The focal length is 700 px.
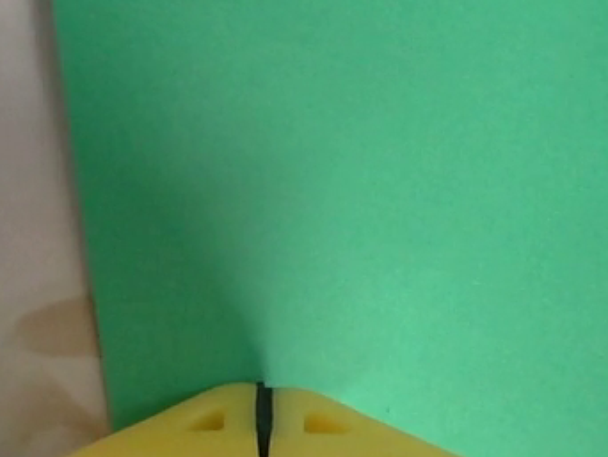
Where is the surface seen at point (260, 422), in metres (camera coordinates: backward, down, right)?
(-0.082, 0.022, -0.005)

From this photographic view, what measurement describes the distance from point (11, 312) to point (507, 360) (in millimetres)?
84

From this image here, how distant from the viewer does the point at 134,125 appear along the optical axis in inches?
2.87

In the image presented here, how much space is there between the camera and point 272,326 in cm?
9.3

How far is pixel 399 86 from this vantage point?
9.1 centimetres

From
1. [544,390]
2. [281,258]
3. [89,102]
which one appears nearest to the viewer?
[89,102]

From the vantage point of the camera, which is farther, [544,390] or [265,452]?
[544,390]

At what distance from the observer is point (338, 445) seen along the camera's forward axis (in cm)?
7.7

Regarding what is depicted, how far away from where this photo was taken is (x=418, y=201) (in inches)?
3.93

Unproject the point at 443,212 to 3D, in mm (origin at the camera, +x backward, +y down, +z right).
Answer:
(-103, -2, 20)

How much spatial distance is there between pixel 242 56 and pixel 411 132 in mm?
28

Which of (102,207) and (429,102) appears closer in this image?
(102,207)

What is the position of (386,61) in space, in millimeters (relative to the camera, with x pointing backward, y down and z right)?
(-89, -21, 11)

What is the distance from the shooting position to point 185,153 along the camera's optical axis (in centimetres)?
7.7

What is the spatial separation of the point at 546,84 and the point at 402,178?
0.098 ft

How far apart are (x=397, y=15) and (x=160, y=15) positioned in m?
0.03

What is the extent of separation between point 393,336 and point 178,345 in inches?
1.38

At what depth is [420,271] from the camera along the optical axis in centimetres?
10.5

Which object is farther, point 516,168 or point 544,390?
point 544,390

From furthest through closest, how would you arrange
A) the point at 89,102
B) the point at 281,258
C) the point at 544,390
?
the point at 544,390
the point at 281,258
the point at 89,102

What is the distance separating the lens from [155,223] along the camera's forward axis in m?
0.08

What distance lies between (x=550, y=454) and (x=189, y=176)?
101 mm

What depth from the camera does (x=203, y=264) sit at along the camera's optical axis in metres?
0.08
